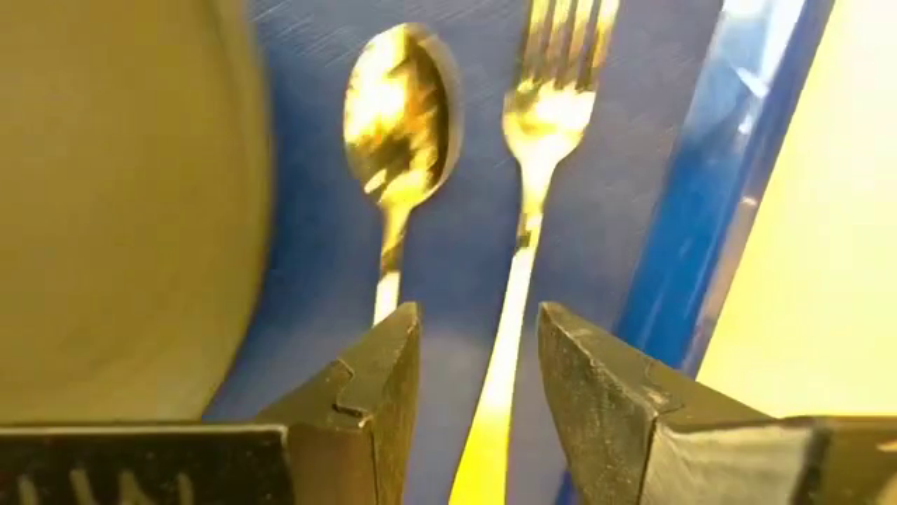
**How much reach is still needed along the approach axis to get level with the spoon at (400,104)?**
6.9 cm

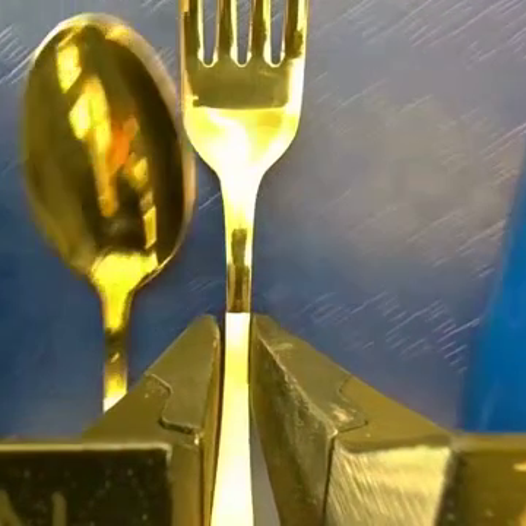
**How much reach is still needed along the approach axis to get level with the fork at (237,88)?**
1.2 cm

